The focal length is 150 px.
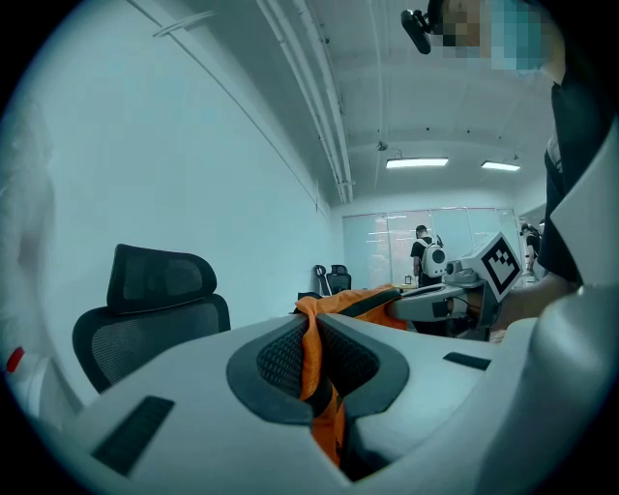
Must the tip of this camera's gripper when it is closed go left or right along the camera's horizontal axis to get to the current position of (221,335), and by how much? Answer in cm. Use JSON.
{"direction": "left", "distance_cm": 5.7}

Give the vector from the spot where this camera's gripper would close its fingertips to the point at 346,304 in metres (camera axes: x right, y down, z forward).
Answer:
(0.026, 0.004, 0.024)

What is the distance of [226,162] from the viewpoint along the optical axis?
69.8cm

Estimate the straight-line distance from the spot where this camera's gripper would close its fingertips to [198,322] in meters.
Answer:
0.535

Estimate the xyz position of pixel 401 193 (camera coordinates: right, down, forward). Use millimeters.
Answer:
(2394, -1340, 3396)

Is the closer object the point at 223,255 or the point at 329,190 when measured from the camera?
the point at 223,255

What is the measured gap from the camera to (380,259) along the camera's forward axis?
3.346 metres

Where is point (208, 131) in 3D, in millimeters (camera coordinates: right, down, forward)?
(-529, -582, 550)

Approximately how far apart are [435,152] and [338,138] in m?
2.759

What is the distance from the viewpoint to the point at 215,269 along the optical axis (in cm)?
62.2

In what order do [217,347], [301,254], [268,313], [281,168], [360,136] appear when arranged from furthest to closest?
[360,136]
[301,254]
[281,168]
[268,313]
[217,347]

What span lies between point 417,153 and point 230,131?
12.764ft

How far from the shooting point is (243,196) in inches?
32.96

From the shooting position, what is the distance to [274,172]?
1.202 m

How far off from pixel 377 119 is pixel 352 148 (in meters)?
0.817

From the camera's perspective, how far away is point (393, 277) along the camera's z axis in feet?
10.490

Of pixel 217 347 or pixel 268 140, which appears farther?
pixel 268 140

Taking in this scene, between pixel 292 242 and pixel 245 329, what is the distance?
142.3 cm

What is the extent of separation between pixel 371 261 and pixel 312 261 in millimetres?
1994

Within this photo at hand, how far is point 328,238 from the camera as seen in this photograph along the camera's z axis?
3095 mm

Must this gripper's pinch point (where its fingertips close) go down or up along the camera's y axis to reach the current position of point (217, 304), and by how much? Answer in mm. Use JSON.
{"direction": "down", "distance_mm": 188}

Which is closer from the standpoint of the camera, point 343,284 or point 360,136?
point 343,284

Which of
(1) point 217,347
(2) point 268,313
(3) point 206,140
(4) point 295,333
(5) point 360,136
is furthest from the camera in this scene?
(5) point 360,136

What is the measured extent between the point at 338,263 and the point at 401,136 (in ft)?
10.753

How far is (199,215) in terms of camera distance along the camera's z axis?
1.825ft

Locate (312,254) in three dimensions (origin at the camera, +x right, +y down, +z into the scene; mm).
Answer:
(26, 145, 2060)

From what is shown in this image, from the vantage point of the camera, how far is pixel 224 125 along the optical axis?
2.116ft
